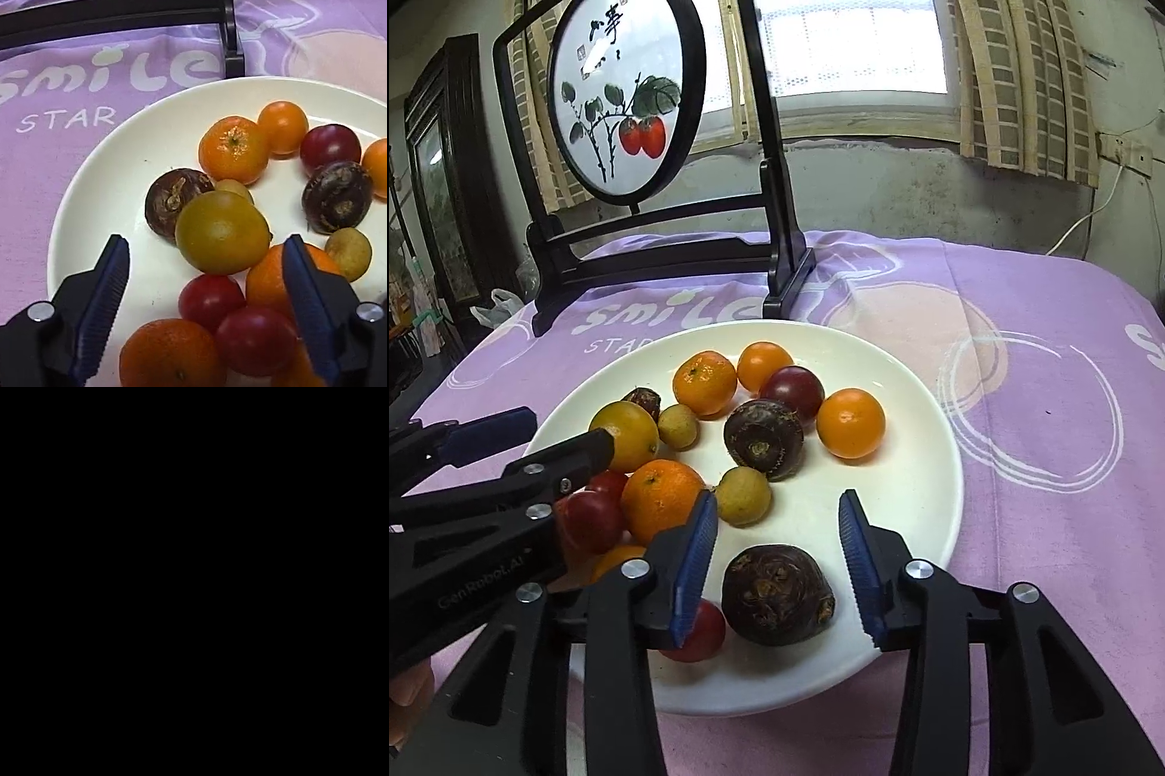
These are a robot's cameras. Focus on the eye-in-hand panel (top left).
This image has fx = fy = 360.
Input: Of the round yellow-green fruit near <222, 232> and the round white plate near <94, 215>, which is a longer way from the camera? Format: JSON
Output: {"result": "round white plate"}
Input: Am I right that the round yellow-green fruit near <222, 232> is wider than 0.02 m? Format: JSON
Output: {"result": true}
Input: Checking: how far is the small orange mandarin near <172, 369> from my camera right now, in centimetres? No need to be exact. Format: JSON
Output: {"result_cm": 12}
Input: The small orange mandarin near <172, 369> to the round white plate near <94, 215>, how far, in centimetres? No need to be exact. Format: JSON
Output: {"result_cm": 10}
